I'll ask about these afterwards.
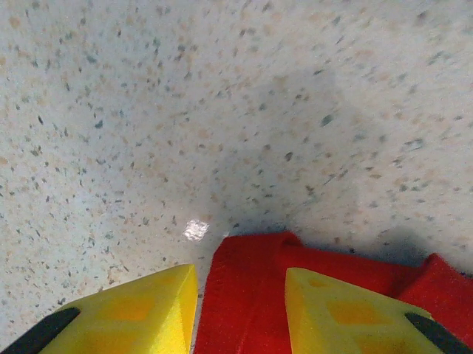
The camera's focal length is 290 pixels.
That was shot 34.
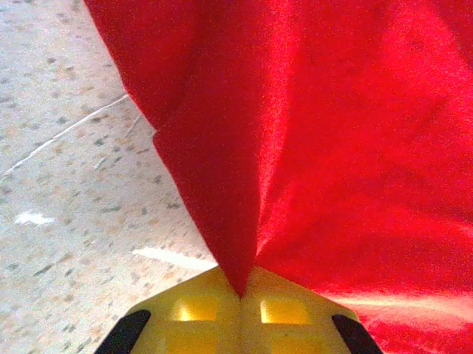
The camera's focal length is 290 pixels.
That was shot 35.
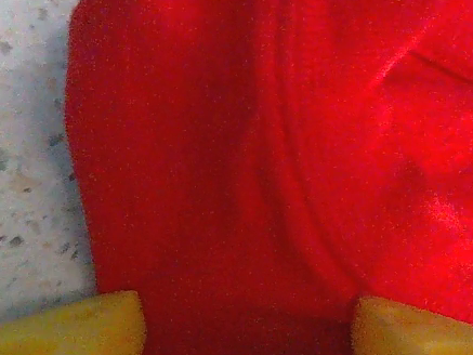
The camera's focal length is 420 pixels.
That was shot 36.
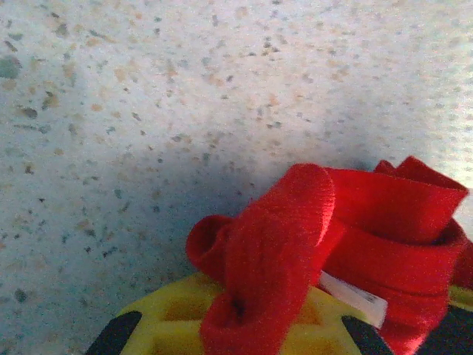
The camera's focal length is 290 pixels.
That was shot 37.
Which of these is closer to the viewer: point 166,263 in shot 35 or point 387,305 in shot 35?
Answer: point 166,263 in shot 35
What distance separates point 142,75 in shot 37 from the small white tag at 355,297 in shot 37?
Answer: 3.8 inches
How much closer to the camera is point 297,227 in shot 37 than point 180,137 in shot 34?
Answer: 1.7 inches
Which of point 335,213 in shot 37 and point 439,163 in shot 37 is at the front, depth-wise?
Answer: point 335,213 in shot 37
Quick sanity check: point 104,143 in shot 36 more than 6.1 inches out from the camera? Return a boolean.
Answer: false
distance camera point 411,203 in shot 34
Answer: 4.1 inches
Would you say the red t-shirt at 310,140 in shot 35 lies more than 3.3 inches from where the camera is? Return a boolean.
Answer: true
